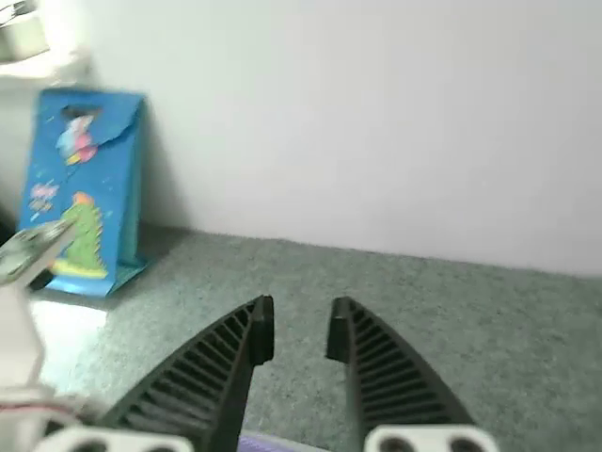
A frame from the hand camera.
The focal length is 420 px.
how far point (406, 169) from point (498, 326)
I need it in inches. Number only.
7.7
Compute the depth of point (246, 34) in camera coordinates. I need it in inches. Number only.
18.8
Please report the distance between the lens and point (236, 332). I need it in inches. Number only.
4.5
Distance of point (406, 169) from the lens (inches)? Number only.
19.4
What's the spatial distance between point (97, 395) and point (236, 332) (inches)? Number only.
16.9
